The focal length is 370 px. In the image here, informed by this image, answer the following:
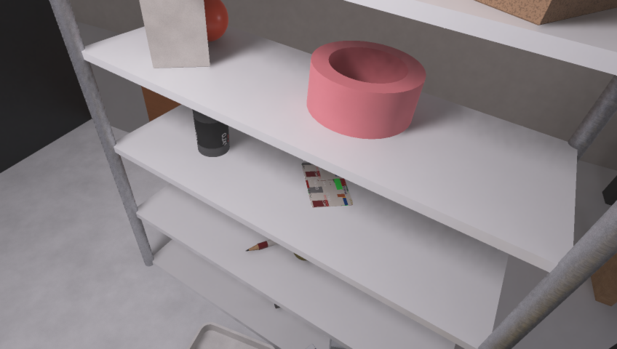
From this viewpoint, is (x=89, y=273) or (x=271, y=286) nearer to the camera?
(x=271, y=286)

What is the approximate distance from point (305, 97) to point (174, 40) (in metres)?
0.151

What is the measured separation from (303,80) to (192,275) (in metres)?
0.447

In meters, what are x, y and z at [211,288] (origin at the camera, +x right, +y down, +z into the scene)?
(-0.176, 0.206, 0.661)

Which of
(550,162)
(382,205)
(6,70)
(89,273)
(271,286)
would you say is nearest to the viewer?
(550,162)

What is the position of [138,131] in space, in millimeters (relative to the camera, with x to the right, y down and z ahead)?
(-250, -64, 538)

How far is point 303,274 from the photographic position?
54.1cm

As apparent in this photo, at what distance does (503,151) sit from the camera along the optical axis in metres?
0.343

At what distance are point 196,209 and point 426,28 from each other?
2.327 metres

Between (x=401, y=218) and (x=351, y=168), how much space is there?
0.591 ft

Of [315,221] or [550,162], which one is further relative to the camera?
[315,221]

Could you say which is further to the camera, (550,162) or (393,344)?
(393,344)

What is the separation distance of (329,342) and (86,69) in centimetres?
52.6

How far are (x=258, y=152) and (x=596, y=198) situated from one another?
2.607 meters

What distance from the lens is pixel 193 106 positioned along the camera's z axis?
363 millimetres

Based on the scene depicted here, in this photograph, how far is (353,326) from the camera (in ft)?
1.606

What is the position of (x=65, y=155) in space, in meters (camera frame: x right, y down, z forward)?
(-0.597, -0.047, 0.900)

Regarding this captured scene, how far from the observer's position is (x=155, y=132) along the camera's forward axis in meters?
0.539

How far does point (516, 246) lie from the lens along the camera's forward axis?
0.848ft

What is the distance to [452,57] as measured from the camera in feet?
8.214

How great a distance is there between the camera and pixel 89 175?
0.856m

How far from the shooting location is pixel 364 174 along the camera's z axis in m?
0.301

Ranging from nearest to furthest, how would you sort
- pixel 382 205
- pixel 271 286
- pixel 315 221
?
pixel 315 221, pixel 382 205, pixel 271 286
